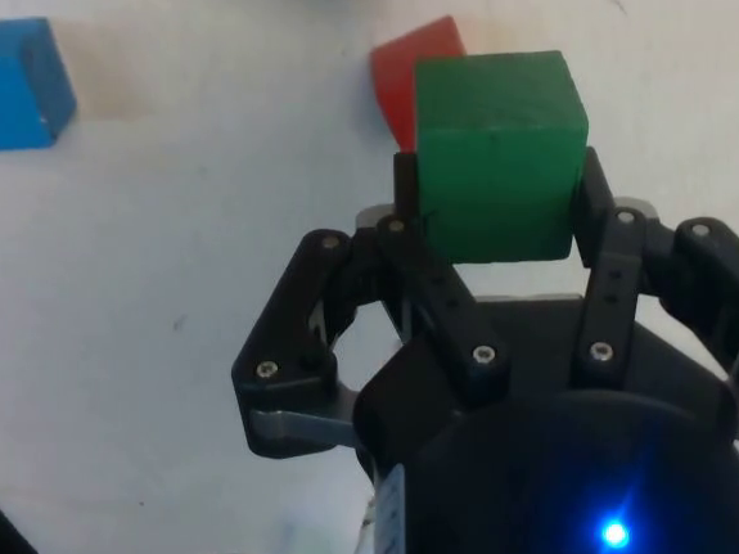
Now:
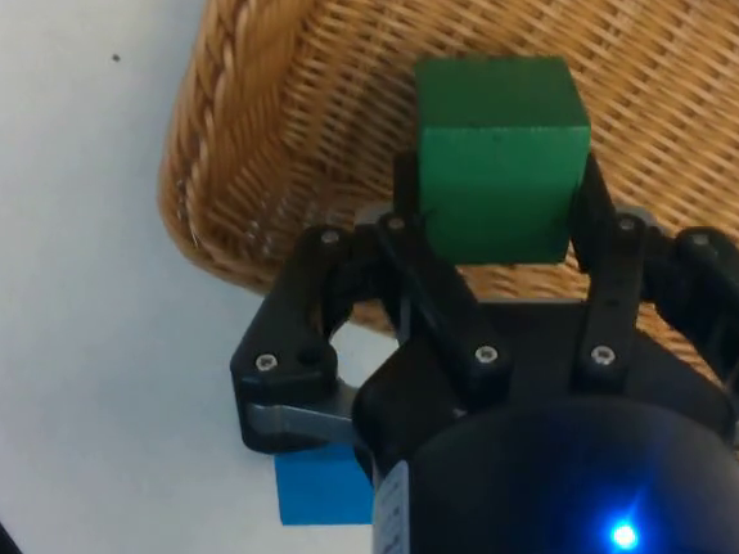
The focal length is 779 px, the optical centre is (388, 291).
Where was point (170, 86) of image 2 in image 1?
out of view
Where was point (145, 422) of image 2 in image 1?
out of view
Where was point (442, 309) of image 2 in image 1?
moved
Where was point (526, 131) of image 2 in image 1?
moved
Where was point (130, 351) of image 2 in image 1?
out of view
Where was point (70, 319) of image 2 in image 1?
out of view
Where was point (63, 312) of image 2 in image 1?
out of view
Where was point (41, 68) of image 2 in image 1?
out of view
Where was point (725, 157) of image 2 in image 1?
out of view
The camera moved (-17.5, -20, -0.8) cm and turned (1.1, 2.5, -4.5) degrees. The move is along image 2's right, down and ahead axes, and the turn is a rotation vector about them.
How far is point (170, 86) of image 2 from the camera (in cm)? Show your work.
Same point in image 1: out of view, so can't triangulate
Depth ≈ 30.8 cm
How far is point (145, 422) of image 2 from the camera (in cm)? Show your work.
Same point in image 1: out of view, so can't triangulate
Depth ≈ 42.7 cm
